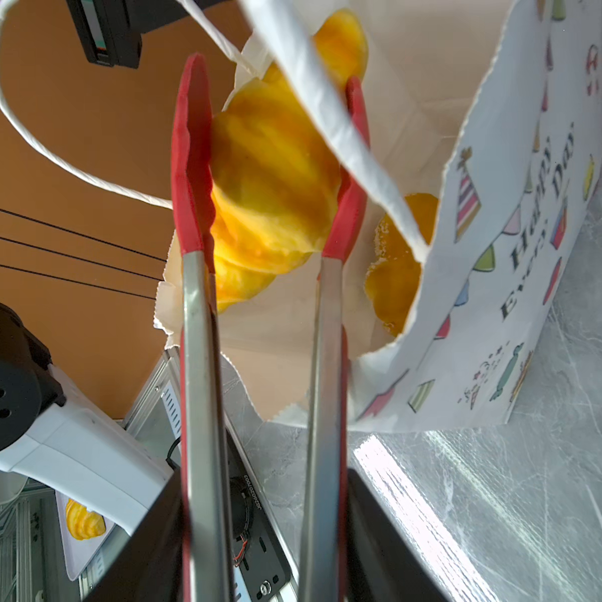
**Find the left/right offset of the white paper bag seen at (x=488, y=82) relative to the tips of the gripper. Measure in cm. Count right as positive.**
5.8

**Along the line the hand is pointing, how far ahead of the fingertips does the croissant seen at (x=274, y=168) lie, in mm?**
54

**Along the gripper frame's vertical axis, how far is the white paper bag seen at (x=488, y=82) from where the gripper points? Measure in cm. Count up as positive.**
9.5

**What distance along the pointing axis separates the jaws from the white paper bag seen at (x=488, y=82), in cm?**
4.1

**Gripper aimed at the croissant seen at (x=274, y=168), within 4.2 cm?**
nope

